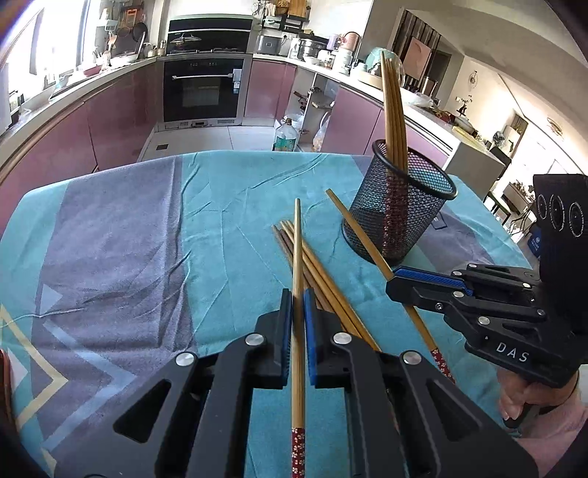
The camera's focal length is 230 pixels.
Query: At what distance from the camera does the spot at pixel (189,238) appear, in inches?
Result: 7.3 in.
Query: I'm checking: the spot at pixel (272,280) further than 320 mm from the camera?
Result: No.
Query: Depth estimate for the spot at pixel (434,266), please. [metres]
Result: 0.231 m.
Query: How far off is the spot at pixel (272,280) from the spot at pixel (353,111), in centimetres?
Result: 114.9 cm.
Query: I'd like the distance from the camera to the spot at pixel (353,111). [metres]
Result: 1.032 m.
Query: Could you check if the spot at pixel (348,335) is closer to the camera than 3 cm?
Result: No.
